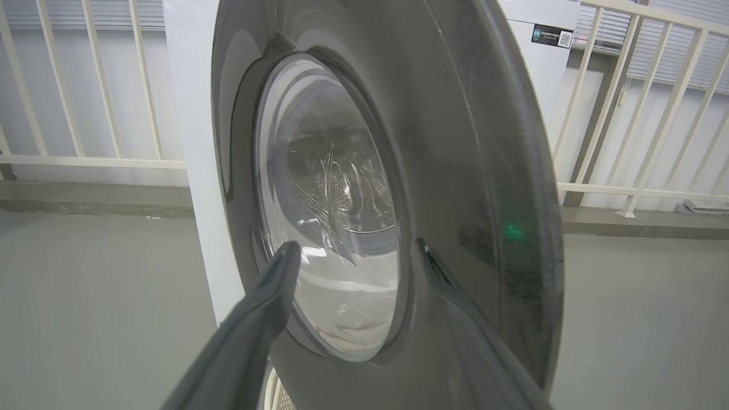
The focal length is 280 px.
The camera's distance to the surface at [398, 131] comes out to 12.3cm.
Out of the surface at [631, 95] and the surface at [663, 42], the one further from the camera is the surface at [631, 95].
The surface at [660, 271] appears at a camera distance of 106.8cm.
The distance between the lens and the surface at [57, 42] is 96.1cm.
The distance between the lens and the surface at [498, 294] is 9.8cm.
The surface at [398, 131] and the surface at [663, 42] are 150.7cm apart.
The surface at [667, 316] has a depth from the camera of 83.3cm.
